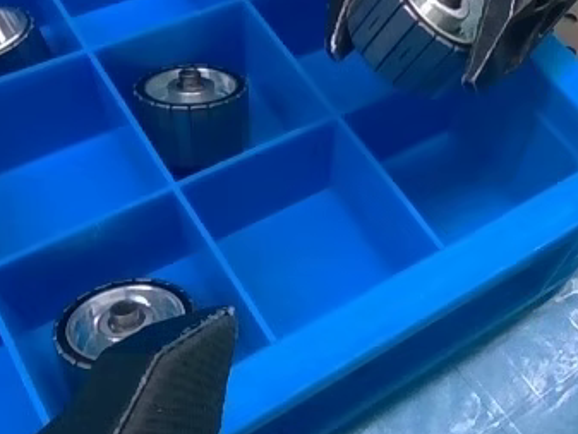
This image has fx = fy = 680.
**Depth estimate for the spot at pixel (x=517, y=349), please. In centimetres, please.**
Depth: 20.3 cm.

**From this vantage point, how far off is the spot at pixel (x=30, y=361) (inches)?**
Roughly 7.0 in.

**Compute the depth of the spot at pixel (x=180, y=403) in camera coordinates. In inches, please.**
Close to 3.2 in.

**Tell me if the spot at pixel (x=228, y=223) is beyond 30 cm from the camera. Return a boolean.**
False

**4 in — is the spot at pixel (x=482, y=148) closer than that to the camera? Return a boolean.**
False

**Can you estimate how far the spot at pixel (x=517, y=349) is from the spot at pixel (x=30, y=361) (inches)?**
That's roughly 5.4 in.

